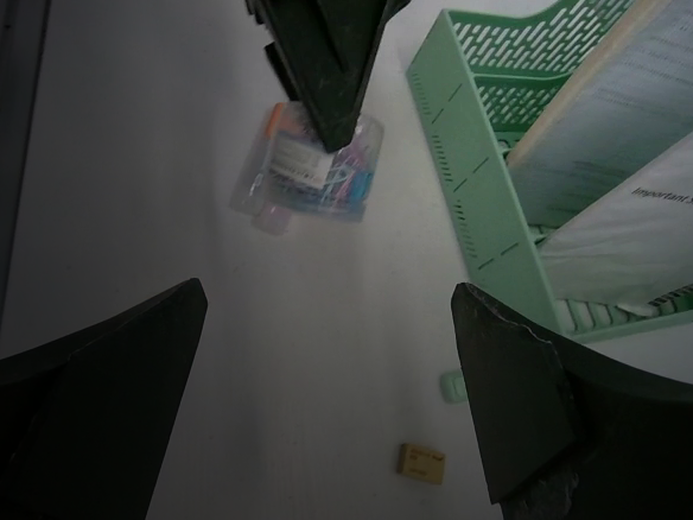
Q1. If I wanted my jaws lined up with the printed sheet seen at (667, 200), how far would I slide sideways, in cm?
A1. 22.6 cm to the right

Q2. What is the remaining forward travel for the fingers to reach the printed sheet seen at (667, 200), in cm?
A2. 14.2 cm

